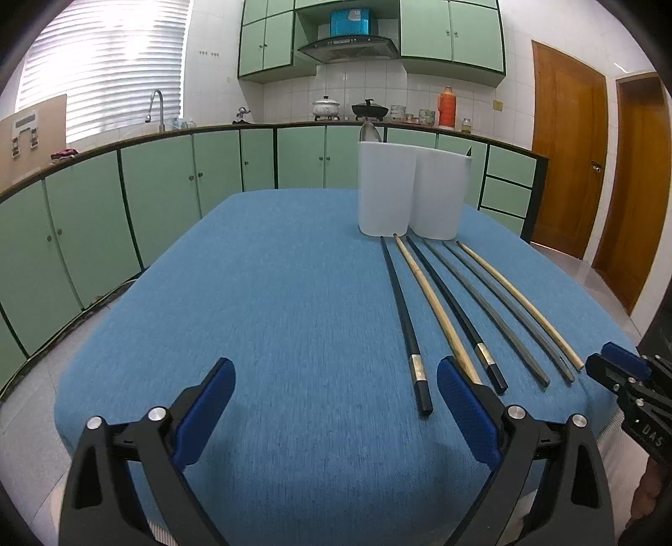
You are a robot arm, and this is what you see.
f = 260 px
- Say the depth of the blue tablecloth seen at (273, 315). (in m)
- about 0.190 m
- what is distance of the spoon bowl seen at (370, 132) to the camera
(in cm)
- about 28.7 cm
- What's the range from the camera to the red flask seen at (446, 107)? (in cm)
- about 132.5 cm
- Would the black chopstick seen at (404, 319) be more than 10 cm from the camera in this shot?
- yes
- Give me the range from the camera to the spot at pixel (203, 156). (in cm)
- about 128.4 cm
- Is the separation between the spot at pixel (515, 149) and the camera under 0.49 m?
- no
